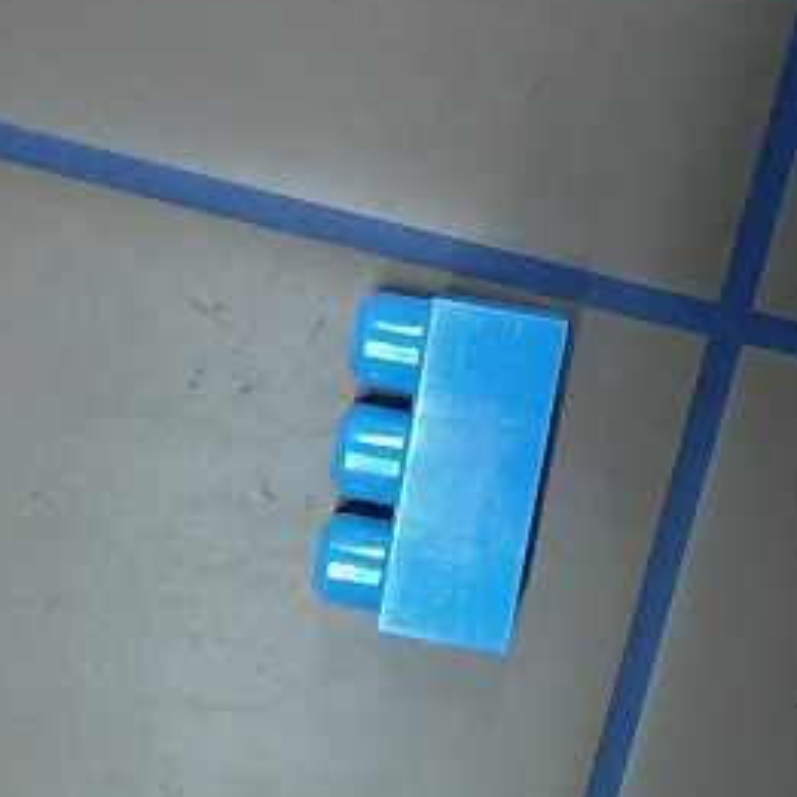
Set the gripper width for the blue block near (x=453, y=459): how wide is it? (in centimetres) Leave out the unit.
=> 6
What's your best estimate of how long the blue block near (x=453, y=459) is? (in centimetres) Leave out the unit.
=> 9
